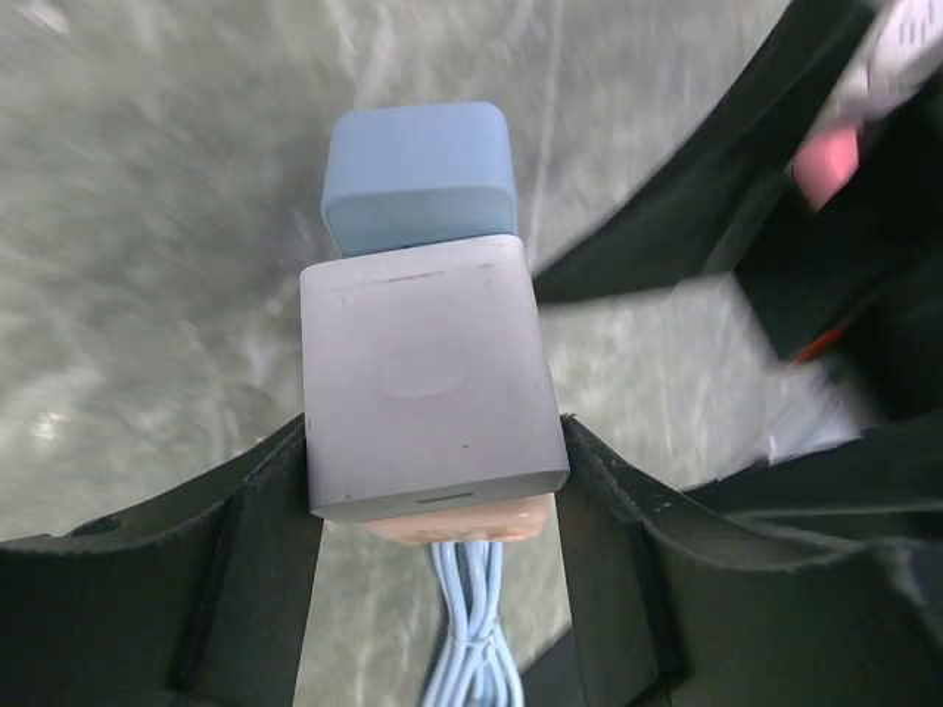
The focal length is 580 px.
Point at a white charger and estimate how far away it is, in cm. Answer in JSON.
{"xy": [430, 401], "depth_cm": 11.7}
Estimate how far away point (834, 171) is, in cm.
45.9
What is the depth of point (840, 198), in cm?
15.9
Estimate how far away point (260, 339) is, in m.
0.228
